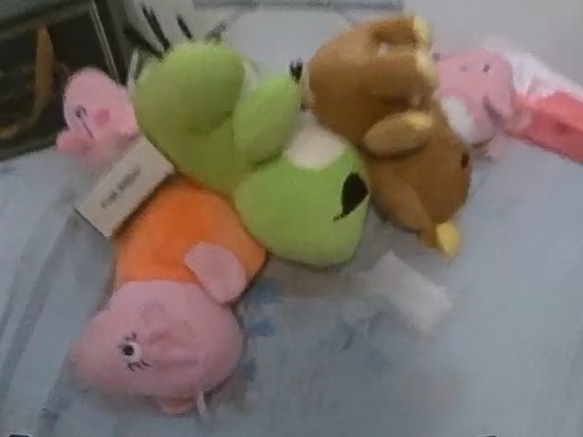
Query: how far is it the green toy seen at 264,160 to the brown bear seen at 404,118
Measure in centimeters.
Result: Approximately 10.1 cm.
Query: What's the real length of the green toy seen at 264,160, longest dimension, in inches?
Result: It's about 7.4 in long.
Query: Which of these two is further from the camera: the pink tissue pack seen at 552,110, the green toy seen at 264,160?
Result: The pink tissue pack lies farther out.
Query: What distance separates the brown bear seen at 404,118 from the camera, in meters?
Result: It's 0.313 m away.
